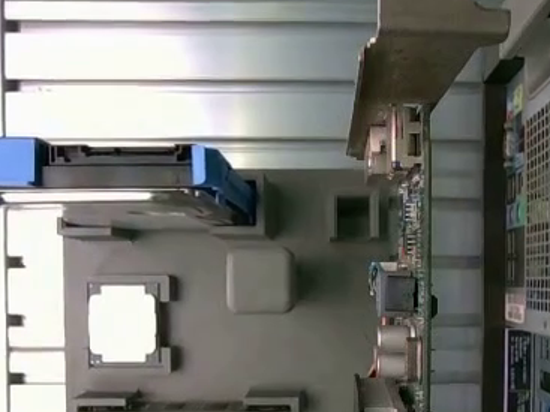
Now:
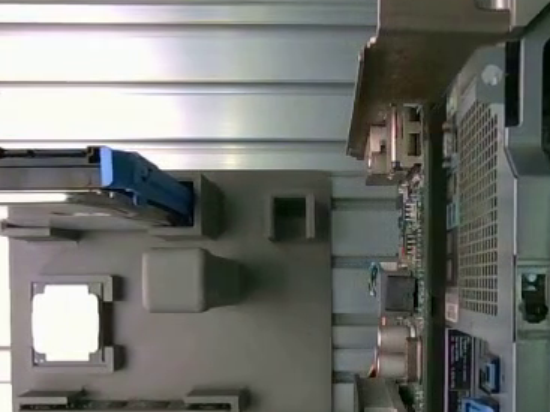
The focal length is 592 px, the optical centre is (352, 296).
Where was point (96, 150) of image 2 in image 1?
[186, 148]
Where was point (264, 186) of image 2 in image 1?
[326, 185]
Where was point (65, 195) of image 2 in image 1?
[150, 194]
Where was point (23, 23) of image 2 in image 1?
[77, 20]
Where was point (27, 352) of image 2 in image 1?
[83, 353]
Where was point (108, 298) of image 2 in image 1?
[165, 299]
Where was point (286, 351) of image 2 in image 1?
[344, 352]
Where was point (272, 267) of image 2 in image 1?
[329, 267]
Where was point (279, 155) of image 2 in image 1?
[336, 154]
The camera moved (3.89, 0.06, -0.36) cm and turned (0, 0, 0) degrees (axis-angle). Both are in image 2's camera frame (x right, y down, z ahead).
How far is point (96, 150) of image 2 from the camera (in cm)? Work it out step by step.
Match in image 1: (186, 148)
Lens distortion: small
Corrected for the turn = (186, 148) rotated by (0, 0, 0) degrees = (186, 148)
Shift in x = 186 - 96 = 90 px
Pixels from centre = 186 - 352 = -166 px
Depth = (focal length × move right - pixels from centre × move ahead) / shift = (592 × 3.89 - (-166) × (-0.36)) / 90 = (2302.88 - 59.76) / 90 = 2243.12 / 90 = 24.9 cm
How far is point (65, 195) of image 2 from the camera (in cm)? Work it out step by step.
Match in image 1: (150, 194)
Lens distortion: small
Corrected for the turn = (150, 194) rotated by (0, 0, 0) degrees = (150, 194)
Shift in x = 150 - 65 = 85 px
Pixels from centre = 150 - 352 = -202 px
Depth = (focal length × move right - pixels from centre × move ahead) / shift = (592 × 3.89 - (-202) × (-0.36)) / 85 = (2302.88 - 72.72) / 85 = 2230.16 / 85 = 26.2 cm
